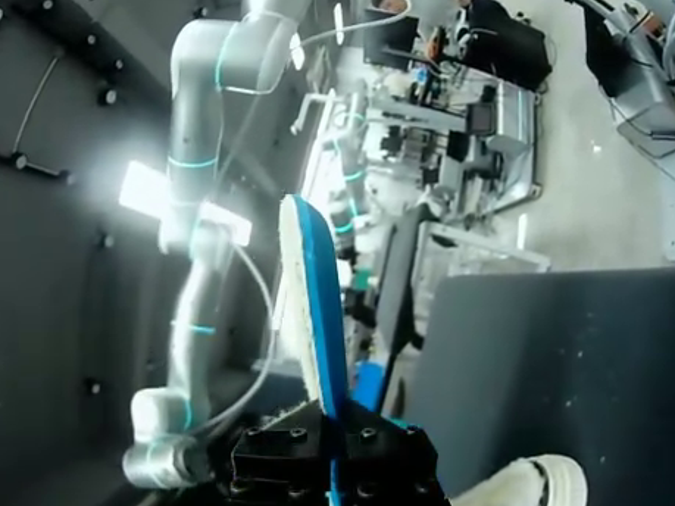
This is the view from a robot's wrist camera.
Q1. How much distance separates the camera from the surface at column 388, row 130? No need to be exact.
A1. 3.7 meters

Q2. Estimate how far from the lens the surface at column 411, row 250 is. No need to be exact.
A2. 1.4 meters

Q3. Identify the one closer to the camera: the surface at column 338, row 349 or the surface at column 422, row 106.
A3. the surface at column 338, row 349

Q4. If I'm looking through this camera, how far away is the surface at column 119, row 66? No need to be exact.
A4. 1.5 meters

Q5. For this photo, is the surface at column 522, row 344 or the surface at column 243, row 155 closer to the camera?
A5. the surface at column 522, row 344

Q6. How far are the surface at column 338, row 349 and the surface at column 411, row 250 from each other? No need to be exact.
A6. 1.4 meters

